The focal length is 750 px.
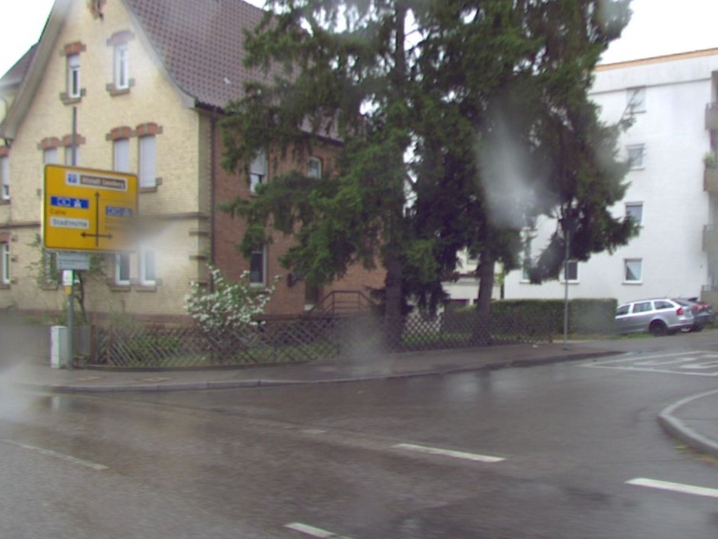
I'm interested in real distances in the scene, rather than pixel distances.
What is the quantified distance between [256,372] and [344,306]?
462 inches

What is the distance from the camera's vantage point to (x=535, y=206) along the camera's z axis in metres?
18.6

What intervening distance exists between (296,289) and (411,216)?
30.4 ft

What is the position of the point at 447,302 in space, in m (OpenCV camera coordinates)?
(2.75, 0.98, 22.99)

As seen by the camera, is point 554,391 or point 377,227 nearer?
point 554,391

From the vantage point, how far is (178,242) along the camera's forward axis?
23.6 m

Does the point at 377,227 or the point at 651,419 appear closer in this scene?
the point at 651,419

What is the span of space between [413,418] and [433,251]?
612 centimetres

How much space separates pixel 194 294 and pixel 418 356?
5693mm

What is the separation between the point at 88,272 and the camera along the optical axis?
24.4 m

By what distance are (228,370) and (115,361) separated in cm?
357

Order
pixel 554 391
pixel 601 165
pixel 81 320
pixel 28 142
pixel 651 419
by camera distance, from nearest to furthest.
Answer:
pixel 651 419
pixel 554 391
pixel 601 165
pixel 81 320
pixel 28 142

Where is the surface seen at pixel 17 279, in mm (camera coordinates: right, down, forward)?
(-12128, 400, 28554)

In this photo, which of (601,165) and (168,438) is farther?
(168,438)

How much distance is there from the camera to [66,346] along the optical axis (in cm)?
2080

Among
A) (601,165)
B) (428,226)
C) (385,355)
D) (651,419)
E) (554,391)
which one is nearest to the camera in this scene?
(651,419)

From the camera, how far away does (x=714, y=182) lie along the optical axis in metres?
32.9

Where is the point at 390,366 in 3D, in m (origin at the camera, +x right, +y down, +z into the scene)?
(0.75, 2.13, 17.05)

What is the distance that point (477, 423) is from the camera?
9.73 metres

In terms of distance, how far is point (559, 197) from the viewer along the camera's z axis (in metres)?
22.0

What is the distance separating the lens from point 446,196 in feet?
58.0

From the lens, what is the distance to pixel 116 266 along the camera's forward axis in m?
25.5

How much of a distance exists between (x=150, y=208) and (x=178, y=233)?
144 centimetres
